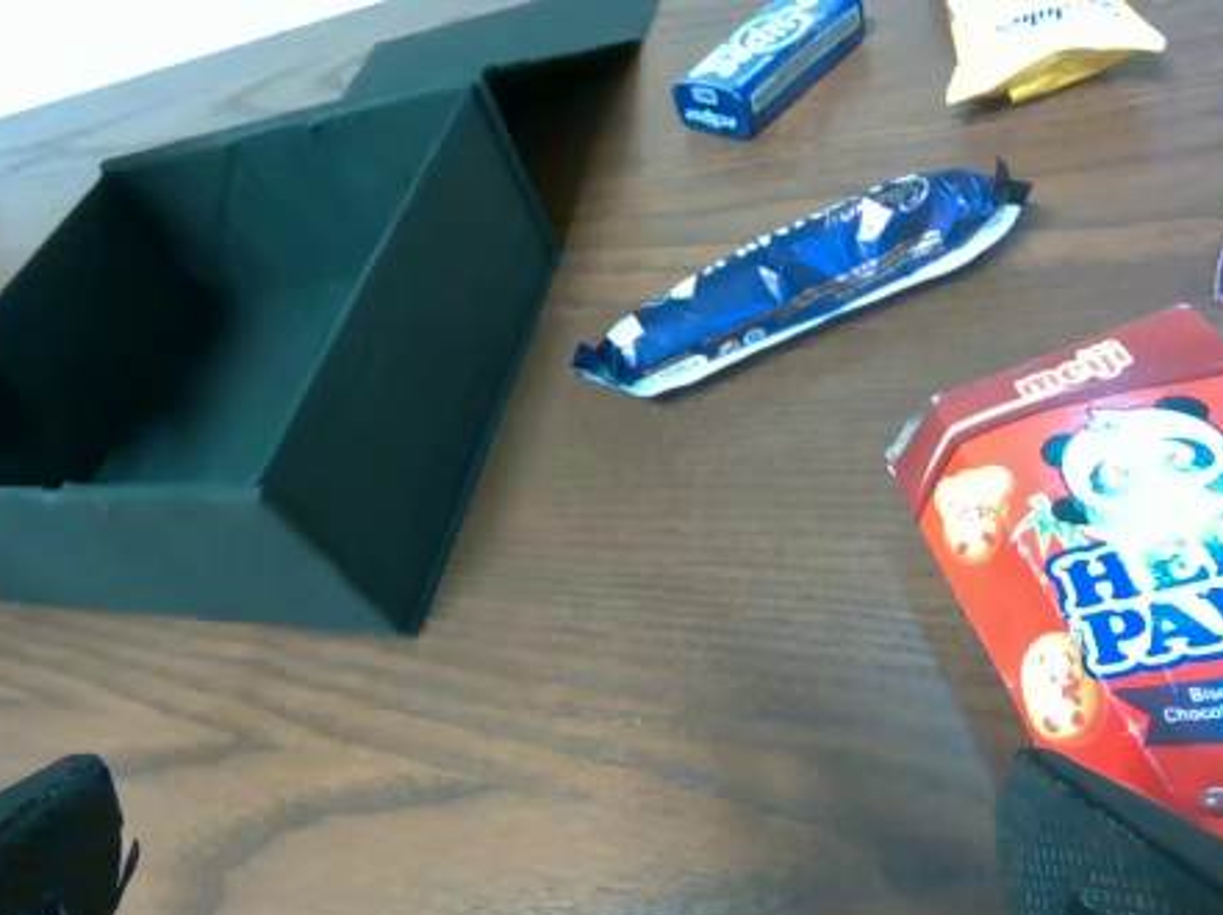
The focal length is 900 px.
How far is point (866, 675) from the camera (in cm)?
22.0
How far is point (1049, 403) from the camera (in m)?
0.198
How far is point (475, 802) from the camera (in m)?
0.238
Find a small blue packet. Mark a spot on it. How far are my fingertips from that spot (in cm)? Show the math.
Where the fingertips would meet: at (542, 825), depth ≈ 9.5 cm
Small blue packet: at (880, 245), depth ≈ 27.6 cm
Forward = object depth − fingertip depth = 27.6 − 9.5 = 18.1 cm
Right of the fingertips ≈ 10.4 cm
Down from the fingertips ≈ -11.2 cm
Distance = √(forward² + right² + down²) = √(18.1² + 10.4² + (-11.2)²) = 23.7 cm
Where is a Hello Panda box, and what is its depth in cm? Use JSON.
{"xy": [1196, 580], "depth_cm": 16.4}
